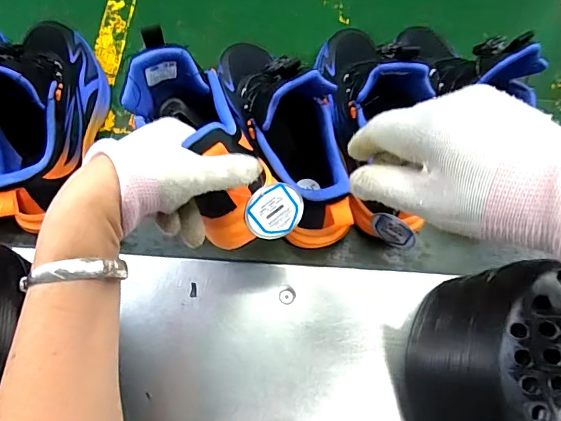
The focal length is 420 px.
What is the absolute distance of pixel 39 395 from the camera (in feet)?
0.715

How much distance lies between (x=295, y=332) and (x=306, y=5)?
1.490 ft

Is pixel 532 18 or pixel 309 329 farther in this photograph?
pixel 532 18

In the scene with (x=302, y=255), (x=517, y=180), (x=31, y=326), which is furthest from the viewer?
(x=302, y=255)

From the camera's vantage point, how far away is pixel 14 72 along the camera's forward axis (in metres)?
0.365

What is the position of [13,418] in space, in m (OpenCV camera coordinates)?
(-0.138, 0.107, 0.214)

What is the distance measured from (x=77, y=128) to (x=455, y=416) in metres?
0.444

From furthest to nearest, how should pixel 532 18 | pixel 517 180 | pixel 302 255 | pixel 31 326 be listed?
pixel 532 18
pixel 302 255
pixel 31 326
pixel 517 180

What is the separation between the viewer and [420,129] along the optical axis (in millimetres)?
207

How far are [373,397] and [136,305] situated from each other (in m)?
0.239

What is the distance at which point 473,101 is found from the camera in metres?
0.208

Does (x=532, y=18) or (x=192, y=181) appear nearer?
(x=192, y=181)

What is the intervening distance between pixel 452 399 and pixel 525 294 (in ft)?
0.334

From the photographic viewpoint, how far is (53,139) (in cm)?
40.0

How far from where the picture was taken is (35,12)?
0.587 meters

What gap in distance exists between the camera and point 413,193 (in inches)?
8.70

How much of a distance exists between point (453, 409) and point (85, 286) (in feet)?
0.912

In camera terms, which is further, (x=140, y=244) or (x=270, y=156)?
(x=140, y=244)

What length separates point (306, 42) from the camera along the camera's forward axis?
0.553 metres

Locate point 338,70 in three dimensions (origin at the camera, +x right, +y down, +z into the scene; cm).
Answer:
(6.8, -16.3, 48.9)

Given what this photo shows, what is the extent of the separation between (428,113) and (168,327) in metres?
0.312

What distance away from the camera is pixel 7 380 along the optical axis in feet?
0.731

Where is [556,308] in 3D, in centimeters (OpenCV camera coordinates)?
(17.7, 6.3, 27.1)
